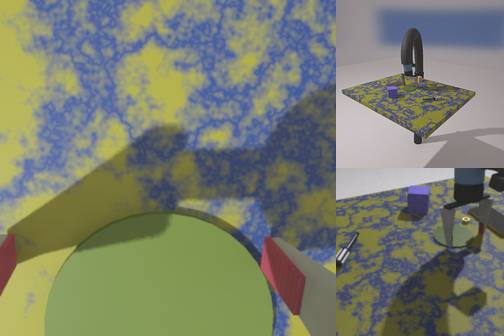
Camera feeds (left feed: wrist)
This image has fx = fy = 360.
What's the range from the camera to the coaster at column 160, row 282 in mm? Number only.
139
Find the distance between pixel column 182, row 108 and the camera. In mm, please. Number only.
136
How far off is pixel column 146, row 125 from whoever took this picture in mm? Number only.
135
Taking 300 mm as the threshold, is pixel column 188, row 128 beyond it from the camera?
No.
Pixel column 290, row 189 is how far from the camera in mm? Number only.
148
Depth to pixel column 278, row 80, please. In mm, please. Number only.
141
